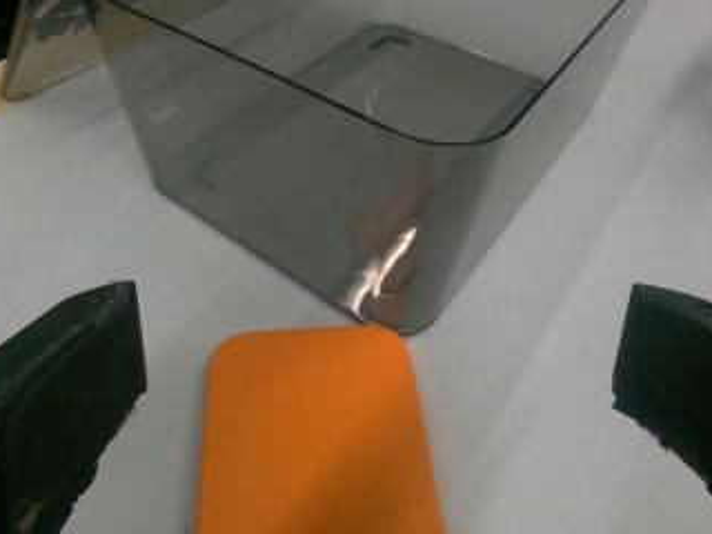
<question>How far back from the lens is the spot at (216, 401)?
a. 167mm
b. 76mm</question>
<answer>a.</answer>
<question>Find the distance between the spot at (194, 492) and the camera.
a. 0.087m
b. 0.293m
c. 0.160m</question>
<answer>c.</answer>
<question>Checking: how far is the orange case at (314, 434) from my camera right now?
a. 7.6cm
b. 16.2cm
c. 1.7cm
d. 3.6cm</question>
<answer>b.</answer>
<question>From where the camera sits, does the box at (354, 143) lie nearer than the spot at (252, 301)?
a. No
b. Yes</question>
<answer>b.</answer>
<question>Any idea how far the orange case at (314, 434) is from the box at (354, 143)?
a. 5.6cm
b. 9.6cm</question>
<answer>b.</answer>
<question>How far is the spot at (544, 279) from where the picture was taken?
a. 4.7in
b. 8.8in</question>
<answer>b.</answer>
